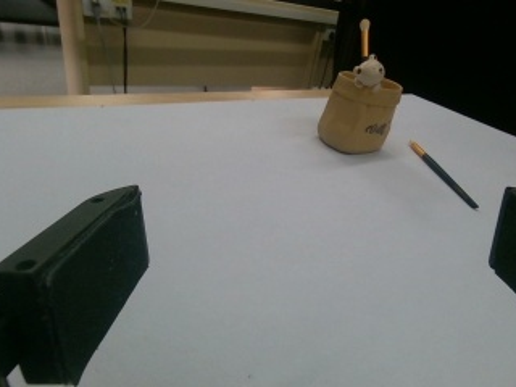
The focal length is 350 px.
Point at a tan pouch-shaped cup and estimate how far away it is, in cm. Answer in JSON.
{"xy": [353, 124], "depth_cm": 38.1}
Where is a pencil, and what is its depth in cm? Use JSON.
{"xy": [416, 147], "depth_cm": 44.4}
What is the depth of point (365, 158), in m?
0.40
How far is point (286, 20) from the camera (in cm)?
173.0
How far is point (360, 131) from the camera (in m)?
0.38
